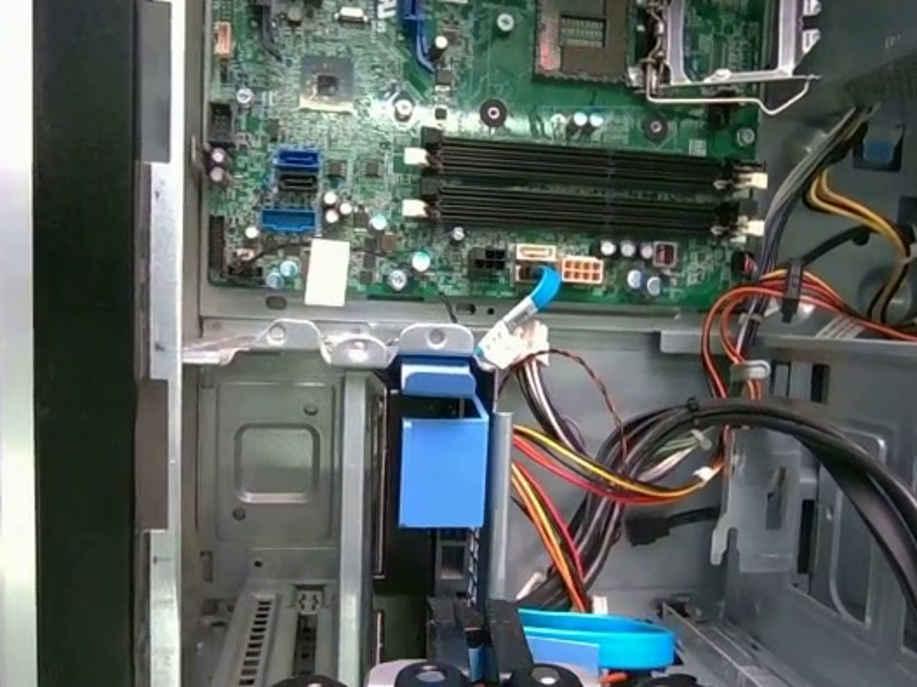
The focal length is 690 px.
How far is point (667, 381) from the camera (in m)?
0.330
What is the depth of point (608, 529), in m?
0.271
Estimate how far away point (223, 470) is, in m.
0.307
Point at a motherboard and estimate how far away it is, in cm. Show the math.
Location: (428, 103)
Opposite edges: (206, 113), (755, 124)
Size in pixels = √((755 − 206)² + (124 − 113)²) = 549 px
Physical size ≈ 24.2 cm
Depth = focal length × physical size ÷ size in pixels = 690 × 24.2 ÷ 549 = 30.4 cm
